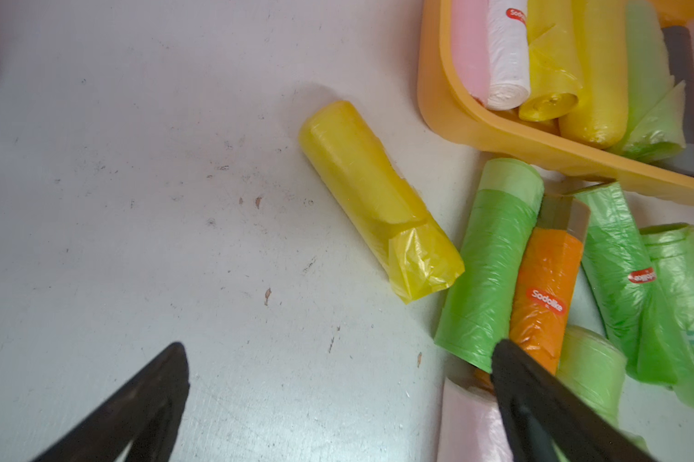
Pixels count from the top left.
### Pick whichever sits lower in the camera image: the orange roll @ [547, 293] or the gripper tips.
the gripper tips

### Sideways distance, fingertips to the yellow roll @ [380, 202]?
29 mm to the right

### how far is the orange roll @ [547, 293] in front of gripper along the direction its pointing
around 101 mm

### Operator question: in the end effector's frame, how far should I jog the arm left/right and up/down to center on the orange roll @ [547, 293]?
151 mm to the right, then 75 mm down

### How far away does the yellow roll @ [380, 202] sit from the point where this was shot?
around 201 mm

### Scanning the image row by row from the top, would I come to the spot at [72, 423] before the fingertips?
no

